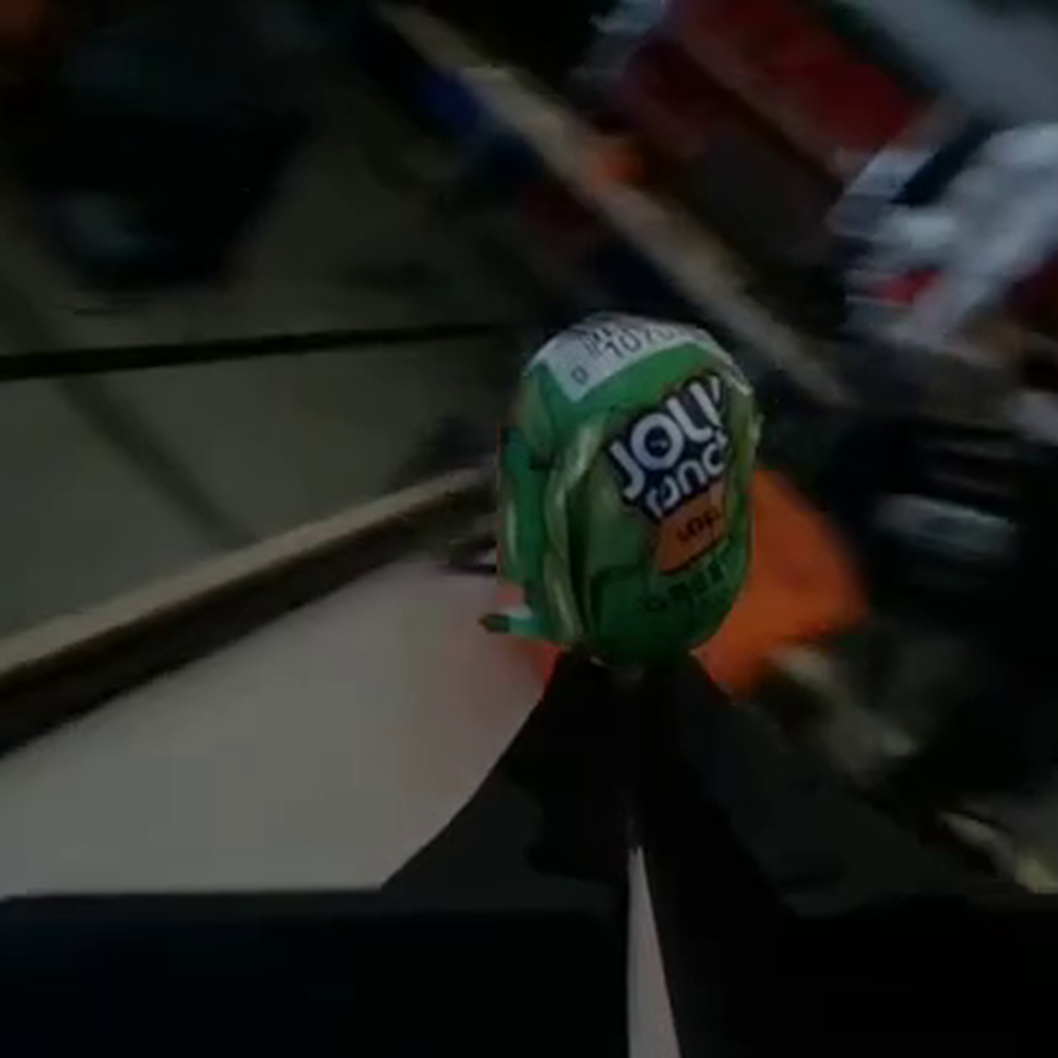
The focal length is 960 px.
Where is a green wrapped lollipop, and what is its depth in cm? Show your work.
Position in the image: (633, 486)
Edge pixels: (611, 665), (641, 317)
Size in pixels = sqrt((641 - 611)^2 + (665 - 317)^2) = 349 px
Actual size: about 3.7 cm
Depth = focal length * actual size / size in pixels = 960 * 3.7 / 349 = 10.2 cm
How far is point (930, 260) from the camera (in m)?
3.089
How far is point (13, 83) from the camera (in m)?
2.310
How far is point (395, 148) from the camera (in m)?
4.183
